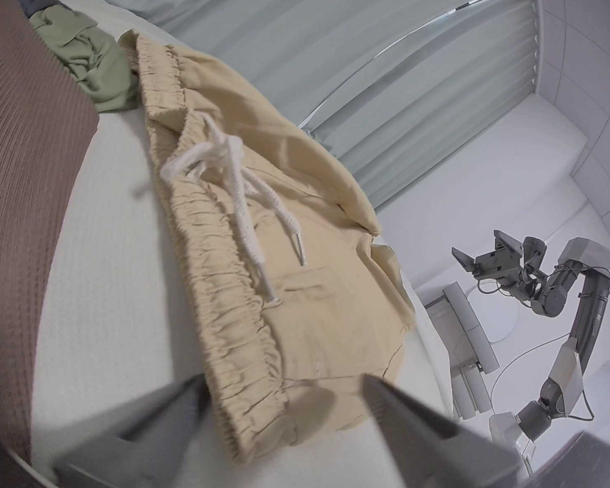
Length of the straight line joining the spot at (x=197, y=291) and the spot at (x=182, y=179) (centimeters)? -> about 6.0 centimeters
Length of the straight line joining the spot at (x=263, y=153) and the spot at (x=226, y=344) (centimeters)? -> about 16.7 centimeters
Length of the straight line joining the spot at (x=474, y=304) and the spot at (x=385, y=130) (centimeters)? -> about 207.1 centimeters
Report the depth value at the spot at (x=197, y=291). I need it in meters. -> about 0.077 meters
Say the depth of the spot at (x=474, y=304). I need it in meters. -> about 2.044 meters
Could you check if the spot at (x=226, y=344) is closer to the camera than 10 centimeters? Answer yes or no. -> yes
